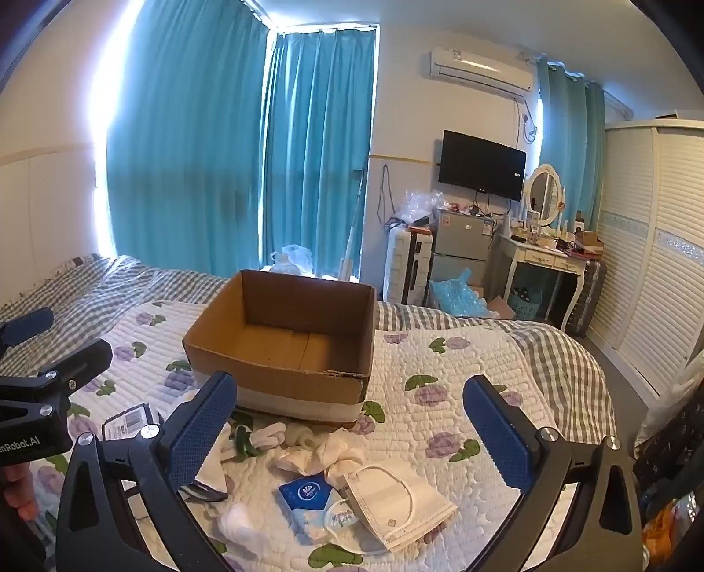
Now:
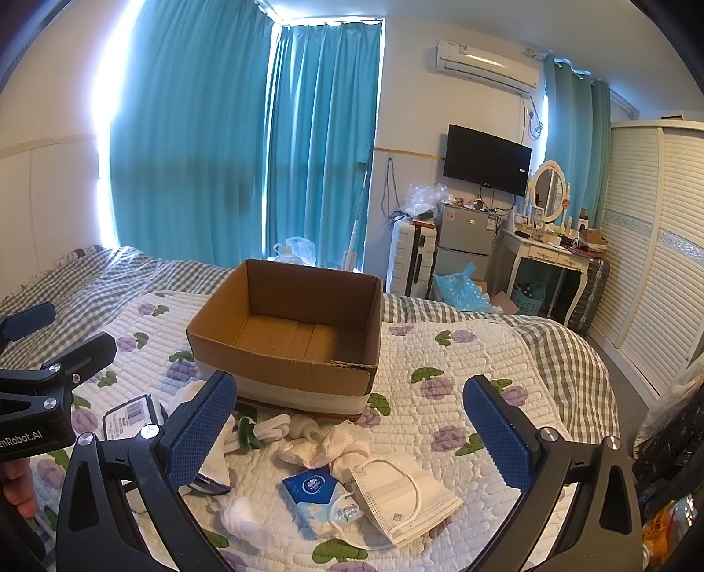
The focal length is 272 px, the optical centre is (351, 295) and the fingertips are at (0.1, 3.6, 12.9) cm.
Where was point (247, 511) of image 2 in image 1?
[244, 517]
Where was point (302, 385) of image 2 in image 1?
[297, 393]
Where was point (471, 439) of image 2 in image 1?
[465, 445]
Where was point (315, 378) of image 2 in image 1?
[309, 387]
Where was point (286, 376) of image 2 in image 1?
[281, 385]
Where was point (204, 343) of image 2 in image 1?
[200, 354]
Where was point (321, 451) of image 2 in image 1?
[316, 459]
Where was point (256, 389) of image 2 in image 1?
[252, 397]
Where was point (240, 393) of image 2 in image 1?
[238, 398]
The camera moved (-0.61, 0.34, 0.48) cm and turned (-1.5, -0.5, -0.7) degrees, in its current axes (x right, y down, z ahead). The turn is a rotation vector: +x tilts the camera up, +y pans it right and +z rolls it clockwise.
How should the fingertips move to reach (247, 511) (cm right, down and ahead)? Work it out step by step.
Same point in image 1: (244, 517)
Lens distortion: too large to triangulate
Depth by eye ~ 18.7 cm
Right of the camera ~ -10.1 cm
Down from the camera ~ 21.0 cm
From the fingertips = (right, down, depth) - fingertips = (-10.1, 21.0, 18.7) - (0.1, 3.6, 12.9) = (-10.2, 17.4, 5.8) cm
Would the fingertips close on that exact spot? no
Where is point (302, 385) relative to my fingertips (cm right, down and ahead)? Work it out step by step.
Same point in image 1: (297, 393)
Lens distortion: small
Corrected for the turn = (297, 393) rotated by (1.5, 0.5, 0.7) degrees = (299, 384)
Shift in x = 299 - 302 = -3 px, too small to triangulate
Depth by eye ~ 27.6 cm
Right of the camera ~ -5.2 cm
Down from the camera ~ 9.6 cm
From the fingertips = (right, down, depth) - fingertips = (-5.2, 9.6, 27.6) - (0.1, 3.6, 12.9) = (-5.3, 6.0, 14.7) cm
Would the fingertips close on that exact spot? no
